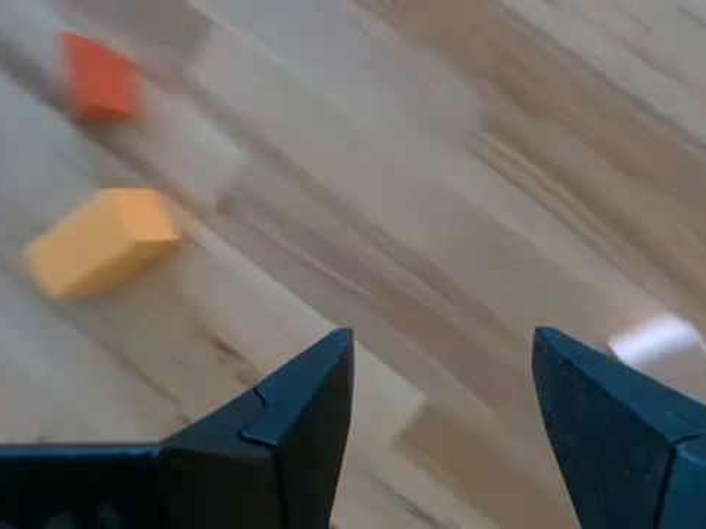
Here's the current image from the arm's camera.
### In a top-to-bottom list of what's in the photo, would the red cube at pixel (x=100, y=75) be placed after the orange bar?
no

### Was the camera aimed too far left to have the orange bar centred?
no

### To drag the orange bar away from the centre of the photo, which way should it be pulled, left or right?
left

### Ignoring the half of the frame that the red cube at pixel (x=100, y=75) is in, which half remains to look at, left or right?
right

